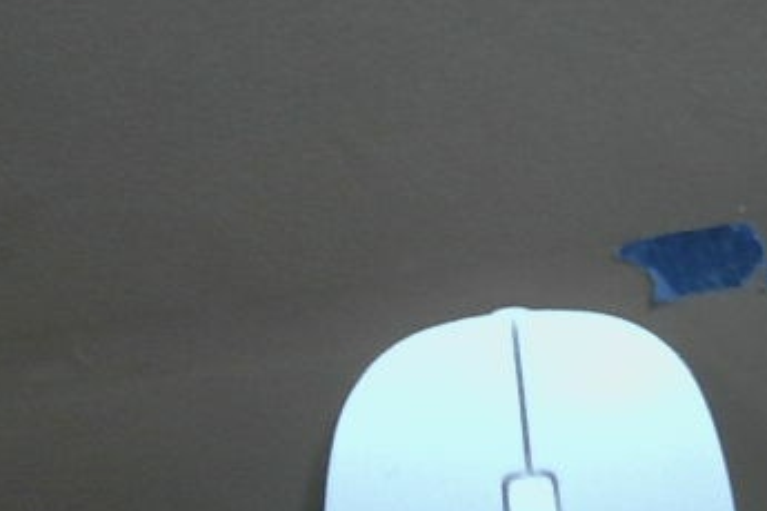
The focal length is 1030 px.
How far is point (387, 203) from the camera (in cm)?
15.4
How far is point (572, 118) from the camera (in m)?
0.156
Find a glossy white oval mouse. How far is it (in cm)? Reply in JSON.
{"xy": [528, 501], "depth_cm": 14.1}
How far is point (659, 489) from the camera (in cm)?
14.3
